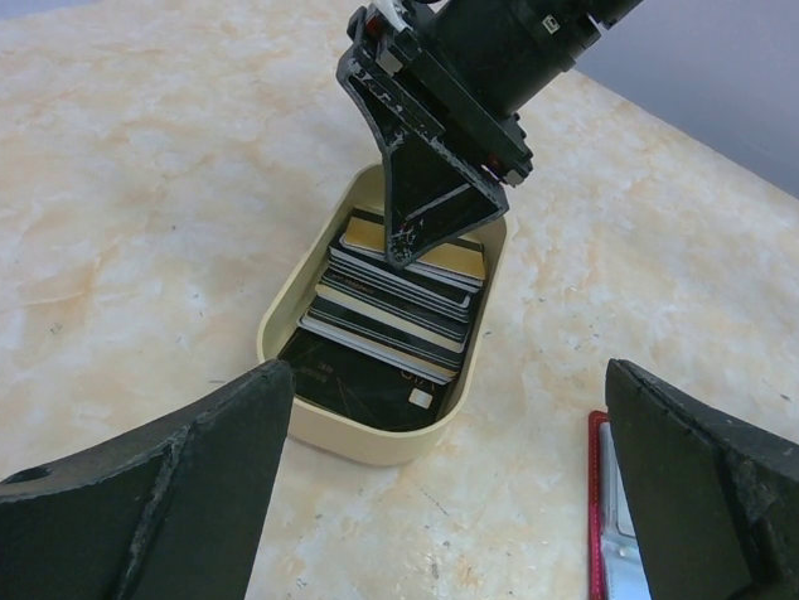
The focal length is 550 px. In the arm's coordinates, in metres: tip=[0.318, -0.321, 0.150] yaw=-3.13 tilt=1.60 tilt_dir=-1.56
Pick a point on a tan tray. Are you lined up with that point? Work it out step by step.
Tan tray: at (383, 448)
Where the gripper would land if lowered vertically: (383, 538)
Offset right in the image ≈ -0.005 m
Offset up in the image ≈ 0.033 m
Image right, in the arm's axes = (cos(yaw), sin(yaw)) = (cos(-3.13), sin(-3.13)) = (-1.000, -0.012)
Image up, in the arm's axes = (-sin(yaw), cos(yaw)) = (0.012, -1.000)
Move = offset right × image right + offset up × image up = -0.005 × (-1.000, -0.012) + 0.033 × (0.012, -1.000) = (0.005, -0.033) m
New position = tip + move = (0.318, -0.321) + (0.005, -0.033) = (0.323, -0.354) m
Distance to move = √(0.005² + (-0.033)²) = 0.033 m
Lined up (within 0.02 m)? 0.033 ≥ 0.02, so no
